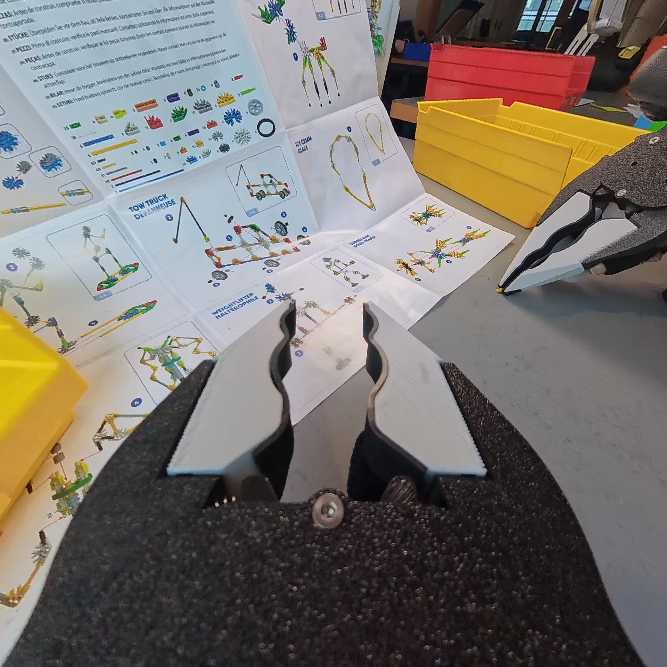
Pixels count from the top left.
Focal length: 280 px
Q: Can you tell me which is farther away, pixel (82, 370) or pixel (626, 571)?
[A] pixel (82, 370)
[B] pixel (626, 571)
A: [A] pixel (82, 370)
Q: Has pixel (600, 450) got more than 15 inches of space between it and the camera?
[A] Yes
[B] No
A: [B] No
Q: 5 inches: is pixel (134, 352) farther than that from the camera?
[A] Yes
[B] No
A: [A] Yes
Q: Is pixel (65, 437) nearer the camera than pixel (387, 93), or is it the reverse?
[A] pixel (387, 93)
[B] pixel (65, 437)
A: [B] pixel (65, 437)
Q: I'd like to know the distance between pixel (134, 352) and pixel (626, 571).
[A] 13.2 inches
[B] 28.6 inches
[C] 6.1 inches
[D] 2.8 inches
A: [A] 13.2 inches
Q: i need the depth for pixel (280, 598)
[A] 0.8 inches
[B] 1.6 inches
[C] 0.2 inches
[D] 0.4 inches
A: [B] 1.6 inches
